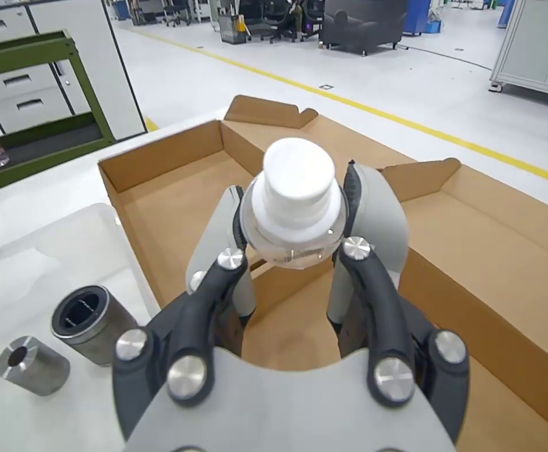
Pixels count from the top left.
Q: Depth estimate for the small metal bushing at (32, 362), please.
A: Around 262 mm.
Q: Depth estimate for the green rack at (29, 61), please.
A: Around 726 mm.
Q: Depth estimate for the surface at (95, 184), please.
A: Around 526 mm.
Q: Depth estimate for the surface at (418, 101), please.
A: Around 2150 mm.
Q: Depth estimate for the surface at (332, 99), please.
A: Around 2237 mm.
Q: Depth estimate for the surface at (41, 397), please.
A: Around 290 mm.
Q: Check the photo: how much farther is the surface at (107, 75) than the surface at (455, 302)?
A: Around 1389 mm.
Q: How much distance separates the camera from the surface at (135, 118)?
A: Around 1885 mm.
